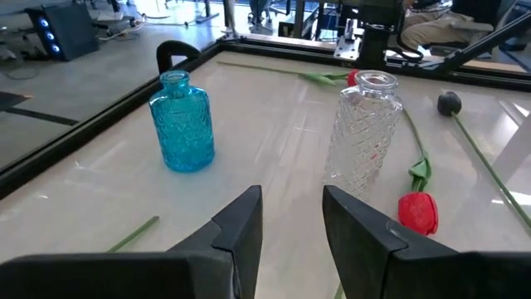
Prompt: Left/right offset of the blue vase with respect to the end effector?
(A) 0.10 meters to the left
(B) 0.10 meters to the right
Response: (A) 0.10 meters to the left

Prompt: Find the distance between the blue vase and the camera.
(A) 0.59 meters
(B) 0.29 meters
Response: (B) 0.29 meters

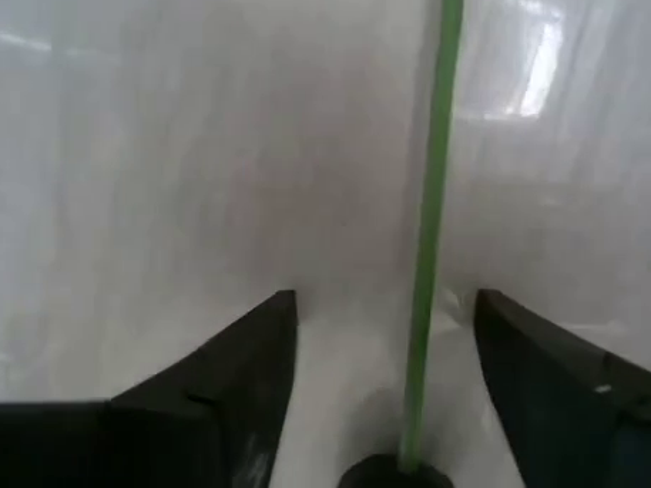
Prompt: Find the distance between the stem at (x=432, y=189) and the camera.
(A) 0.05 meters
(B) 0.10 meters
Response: (B) 0.10 meters

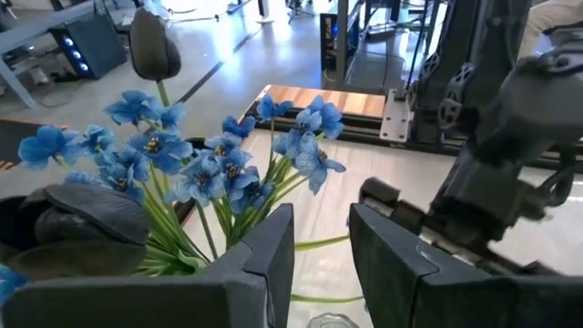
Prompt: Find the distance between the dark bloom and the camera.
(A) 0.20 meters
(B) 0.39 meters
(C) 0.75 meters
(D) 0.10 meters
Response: (A) 0.20 meters

